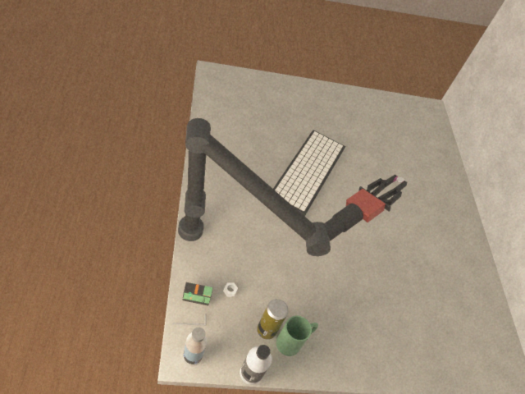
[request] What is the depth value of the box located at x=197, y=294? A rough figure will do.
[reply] 1.3 m
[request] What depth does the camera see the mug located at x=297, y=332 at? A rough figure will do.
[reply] 1.3 m
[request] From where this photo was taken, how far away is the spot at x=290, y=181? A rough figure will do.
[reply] 1.6 m
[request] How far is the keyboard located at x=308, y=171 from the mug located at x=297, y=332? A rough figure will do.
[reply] 0.6 m
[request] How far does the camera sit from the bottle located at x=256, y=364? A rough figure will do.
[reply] 1.1 m
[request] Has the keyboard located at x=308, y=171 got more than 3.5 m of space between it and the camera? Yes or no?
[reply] no
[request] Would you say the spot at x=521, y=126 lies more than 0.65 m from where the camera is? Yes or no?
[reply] yes
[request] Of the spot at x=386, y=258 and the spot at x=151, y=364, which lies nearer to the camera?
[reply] the spot at x=386, y=258
